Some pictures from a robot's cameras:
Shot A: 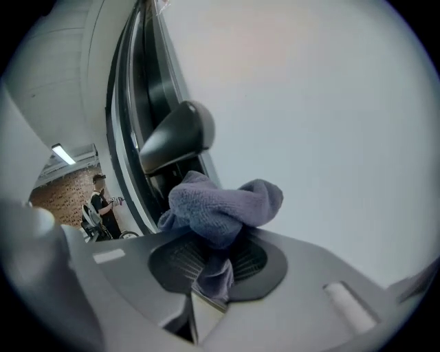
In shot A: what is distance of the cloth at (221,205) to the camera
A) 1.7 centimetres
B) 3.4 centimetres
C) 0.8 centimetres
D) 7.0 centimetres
D) 7.0 centimetres
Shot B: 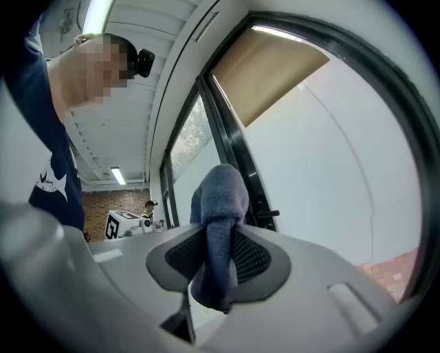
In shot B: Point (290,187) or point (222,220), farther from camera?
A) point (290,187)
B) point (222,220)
A) point (290,187)
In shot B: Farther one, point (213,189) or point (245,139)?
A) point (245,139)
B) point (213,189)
A) point (245,139)
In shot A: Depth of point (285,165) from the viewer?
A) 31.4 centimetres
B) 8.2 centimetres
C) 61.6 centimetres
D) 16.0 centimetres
B) 8.2 centimetres
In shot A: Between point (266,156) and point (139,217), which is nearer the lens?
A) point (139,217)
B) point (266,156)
B) point (266,156)
